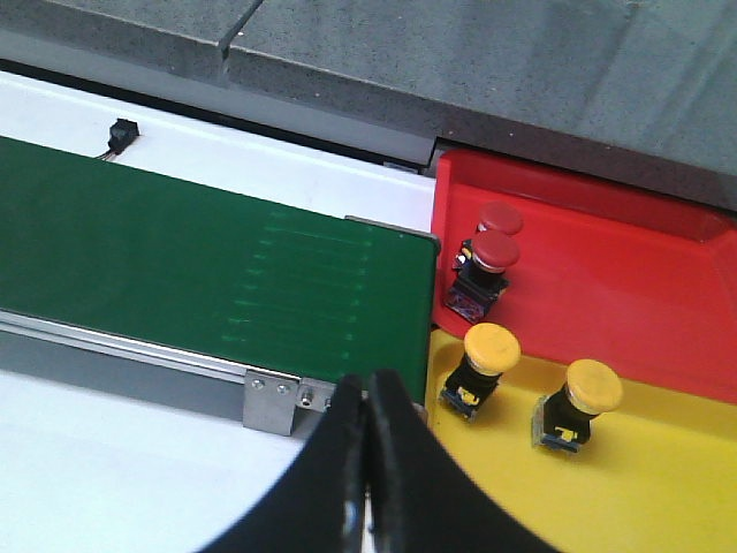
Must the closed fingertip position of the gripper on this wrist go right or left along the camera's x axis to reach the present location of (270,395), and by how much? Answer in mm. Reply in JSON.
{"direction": "left", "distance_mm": 62}

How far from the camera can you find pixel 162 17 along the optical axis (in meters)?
0.557

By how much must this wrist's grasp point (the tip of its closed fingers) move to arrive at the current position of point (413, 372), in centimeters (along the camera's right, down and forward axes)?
(2.8, 3.7, 24.2)

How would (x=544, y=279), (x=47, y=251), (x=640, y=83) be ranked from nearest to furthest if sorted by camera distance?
(x=47, y=251) < (x=544, y=279) < (x=640, y=83)

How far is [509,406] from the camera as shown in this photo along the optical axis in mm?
433

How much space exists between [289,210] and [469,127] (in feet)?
0.727

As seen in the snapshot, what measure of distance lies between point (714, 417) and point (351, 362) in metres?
0.293

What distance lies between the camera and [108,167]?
433 millimetres

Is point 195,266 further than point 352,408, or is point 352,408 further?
point 195,266

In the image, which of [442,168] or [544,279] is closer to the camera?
[544,279]

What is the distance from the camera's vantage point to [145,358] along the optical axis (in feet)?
1.142

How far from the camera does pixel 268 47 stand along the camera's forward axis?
0.554 meters

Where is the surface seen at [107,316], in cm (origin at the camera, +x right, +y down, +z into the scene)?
(-15.6, 3.2, 34.6)

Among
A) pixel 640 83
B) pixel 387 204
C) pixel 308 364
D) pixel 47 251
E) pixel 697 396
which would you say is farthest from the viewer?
pixel 640 83

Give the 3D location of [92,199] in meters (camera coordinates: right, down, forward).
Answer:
(-0.195, -0.045, 0.409)

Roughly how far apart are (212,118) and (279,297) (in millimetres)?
317

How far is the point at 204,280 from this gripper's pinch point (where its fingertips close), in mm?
284

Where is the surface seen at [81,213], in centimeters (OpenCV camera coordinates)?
(-19.8, -3.4, 39.9)

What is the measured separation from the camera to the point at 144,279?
1.212ft

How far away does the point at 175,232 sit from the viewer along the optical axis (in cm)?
40.2

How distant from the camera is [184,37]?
0.542 m

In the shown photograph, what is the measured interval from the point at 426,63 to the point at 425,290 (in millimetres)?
292

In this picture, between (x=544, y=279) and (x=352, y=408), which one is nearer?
(x=352, y=408)

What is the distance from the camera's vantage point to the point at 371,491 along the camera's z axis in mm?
92

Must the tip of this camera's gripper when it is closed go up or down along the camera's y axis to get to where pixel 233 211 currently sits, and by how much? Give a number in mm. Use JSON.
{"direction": "up", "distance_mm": 71}

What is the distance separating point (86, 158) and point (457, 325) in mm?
311

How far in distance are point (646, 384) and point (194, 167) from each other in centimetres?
44.4
